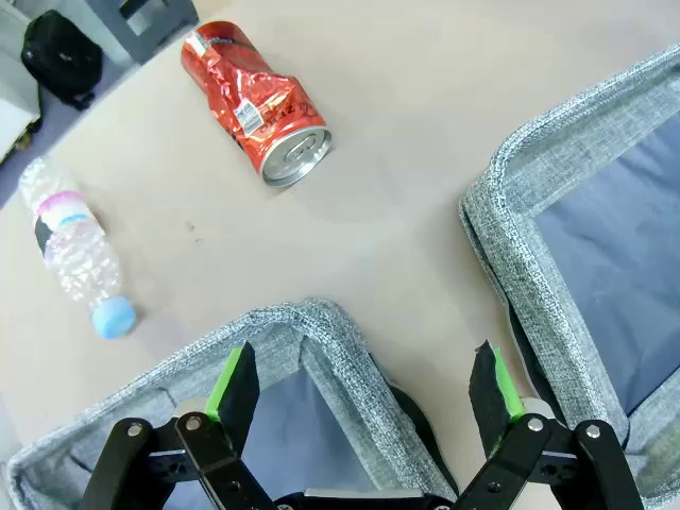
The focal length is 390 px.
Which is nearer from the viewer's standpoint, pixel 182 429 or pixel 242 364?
pixel 182 429

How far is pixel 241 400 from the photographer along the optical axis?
118 mm

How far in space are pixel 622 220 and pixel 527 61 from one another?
134mm

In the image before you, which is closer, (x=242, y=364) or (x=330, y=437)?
(x=242, y=364)

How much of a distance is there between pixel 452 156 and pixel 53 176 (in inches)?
12.13

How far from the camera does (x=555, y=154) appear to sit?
21.9 centimetres

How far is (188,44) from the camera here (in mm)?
225

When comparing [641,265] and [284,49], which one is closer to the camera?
[641,265]

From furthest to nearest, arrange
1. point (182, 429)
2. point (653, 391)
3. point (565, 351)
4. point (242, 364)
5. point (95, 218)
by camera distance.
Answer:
point (95, 218) > point (653, 391) > point (565, 351) > point (242, 364) > point (182, 429)

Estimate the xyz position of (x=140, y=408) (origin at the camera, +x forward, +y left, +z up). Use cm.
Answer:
(23.3, 14.5, -10.6)

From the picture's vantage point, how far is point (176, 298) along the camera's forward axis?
0.846ft

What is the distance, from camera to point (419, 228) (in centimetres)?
23.8

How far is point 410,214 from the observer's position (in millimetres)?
240

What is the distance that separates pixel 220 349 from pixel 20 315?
0.286 m

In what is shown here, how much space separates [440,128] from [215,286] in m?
0.187

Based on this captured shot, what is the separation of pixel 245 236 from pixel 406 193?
0.361 ft

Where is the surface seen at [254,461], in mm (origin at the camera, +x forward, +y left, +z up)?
(230, 61, -136)

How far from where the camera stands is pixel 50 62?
1073mm

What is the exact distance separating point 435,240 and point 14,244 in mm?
405

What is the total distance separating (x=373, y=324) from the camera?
0.236 m

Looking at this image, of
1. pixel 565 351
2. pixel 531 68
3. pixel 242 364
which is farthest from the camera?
pixel 531 68

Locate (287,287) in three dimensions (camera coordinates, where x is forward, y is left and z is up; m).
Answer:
(0.247, 0.037, -0.018)

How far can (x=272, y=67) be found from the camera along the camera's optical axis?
267mm
